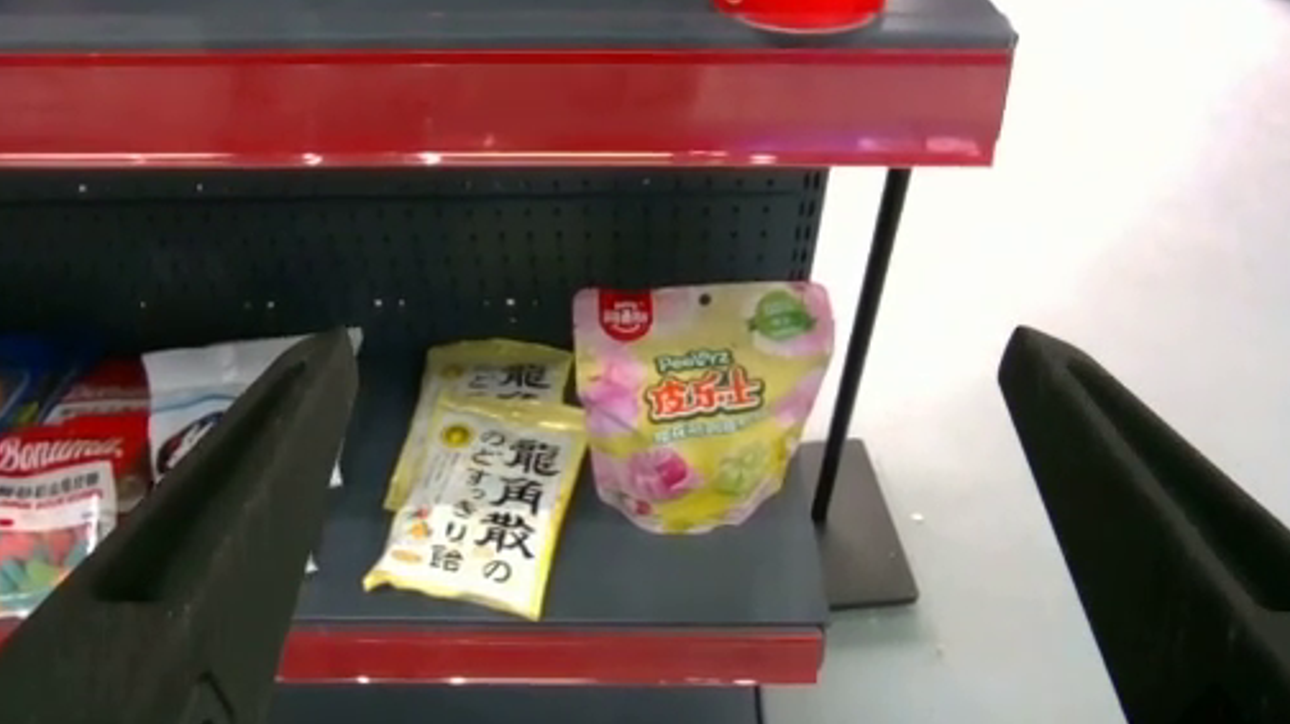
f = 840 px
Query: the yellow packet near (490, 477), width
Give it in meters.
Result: Probably around 0.118 meters.
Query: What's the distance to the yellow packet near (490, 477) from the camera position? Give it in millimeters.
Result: I'd say 669 millimeters.
